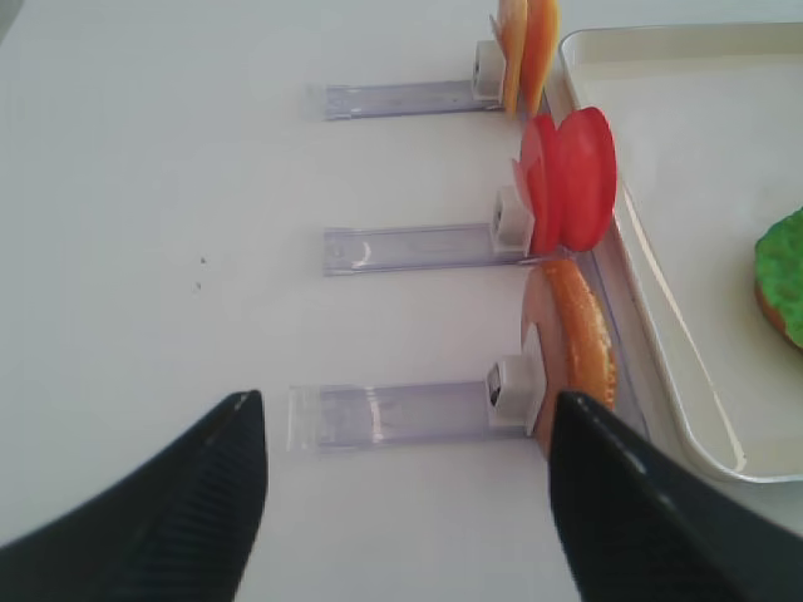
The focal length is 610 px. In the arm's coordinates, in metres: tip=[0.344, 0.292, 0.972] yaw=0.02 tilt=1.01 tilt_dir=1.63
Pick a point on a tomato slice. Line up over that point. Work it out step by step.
Tomato slice: pixel (586, 156)
Where the gripper would land: (431, 592)
Gap right in the image ≈ 0.092 m
Gap up in the image ≈ 0.196 m
Image right, in the arm's axes = (cos(yaw), sin(yaw)) = (cos(0.02), sin(0.02)) = (1.000, 0.020)
Image up, in the arm's axes = (-sin(yaw), cos(yaw)) = (-0.020, 1.000)
Move = gap right * image right + gap up * image up = 0.092 * (1.000, 0.020) + 0.196 * (-0.020, 1.000) = (0.088, 0.198) m
Target = tip + move = (0.344, 0.292) + (0.088, 0.198) = (0.432, 0.490) m
Distance to move = sqrt(0.088^2 + 0.198^2) = 0.217 m
Lined up before the move (within 0.02 m)? 0.217 >= 0.02, so no
